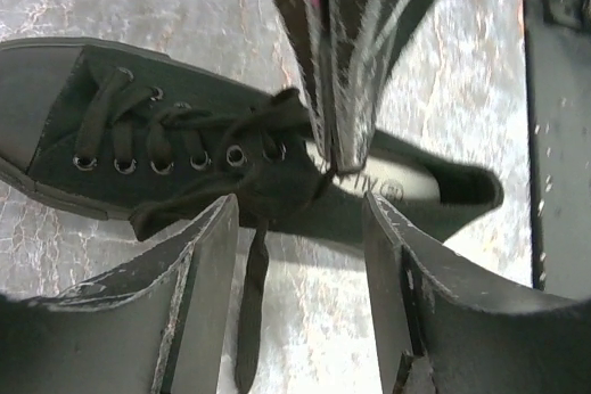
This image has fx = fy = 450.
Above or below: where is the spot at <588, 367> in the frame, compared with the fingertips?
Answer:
below
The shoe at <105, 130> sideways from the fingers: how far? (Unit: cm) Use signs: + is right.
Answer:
-8.5
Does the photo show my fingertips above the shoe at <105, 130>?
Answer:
no
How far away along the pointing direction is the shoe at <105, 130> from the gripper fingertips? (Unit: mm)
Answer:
49
